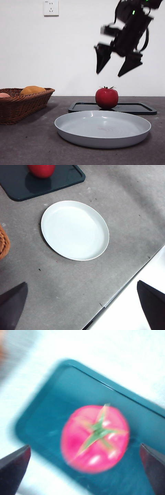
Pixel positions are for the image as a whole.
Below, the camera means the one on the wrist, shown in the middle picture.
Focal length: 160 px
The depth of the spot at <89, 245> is 41.8 centimetres.
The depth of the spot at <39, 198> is 43.8 centimetres.
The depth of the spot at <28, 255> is 35.4 centimetres.
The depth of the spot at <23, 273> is 33.3 centimetres.
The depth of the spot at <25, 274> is 33.4 centimetres.
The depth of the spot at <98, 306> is 35.5 centimetres.
